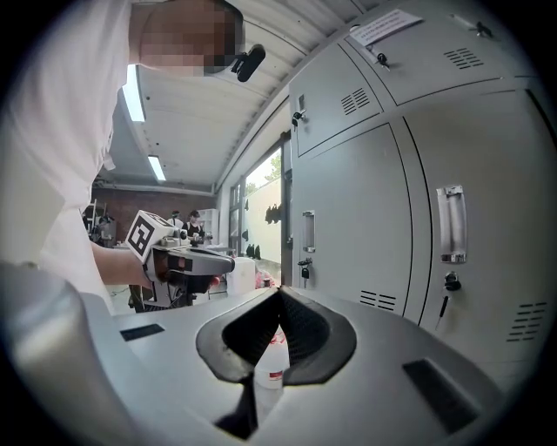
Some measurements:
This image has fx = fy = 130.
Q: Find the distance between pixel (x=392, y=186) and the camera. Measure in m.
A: Somewhere near 0.181 meters.
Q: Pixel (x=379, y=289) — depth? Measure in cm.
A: 18.6 centimeters from the camera.
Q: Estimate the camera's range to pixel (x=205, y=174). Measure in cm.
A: 331.1 centimeters or so.
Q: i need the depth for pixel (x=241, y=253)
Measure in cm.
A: I'd say 290.2 centimeters.
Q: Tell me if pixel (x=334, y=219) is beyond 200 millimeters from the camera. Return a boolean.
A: true
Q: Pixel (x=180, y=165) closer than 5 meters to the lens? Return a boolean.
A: true
